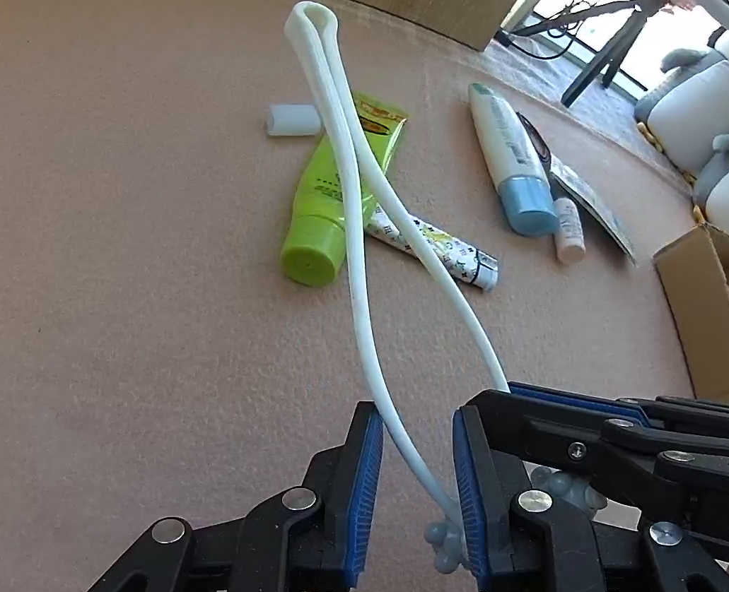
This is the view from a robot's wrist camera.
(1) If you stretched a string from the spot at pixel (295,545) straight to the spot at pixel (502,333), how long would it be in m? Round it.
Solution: 0.19 meters
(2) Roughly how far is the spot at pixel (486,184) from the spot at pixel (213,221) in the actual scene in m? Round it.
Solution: 0.19 meters
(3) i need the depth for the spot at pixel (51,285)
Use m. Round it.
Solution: 0.16 meters
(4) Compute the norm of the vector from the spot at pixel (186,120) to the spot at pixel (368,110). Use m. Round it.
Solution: 0.12 meters
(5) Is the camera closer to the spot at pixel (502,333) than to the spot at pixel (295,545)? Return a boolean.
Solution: false
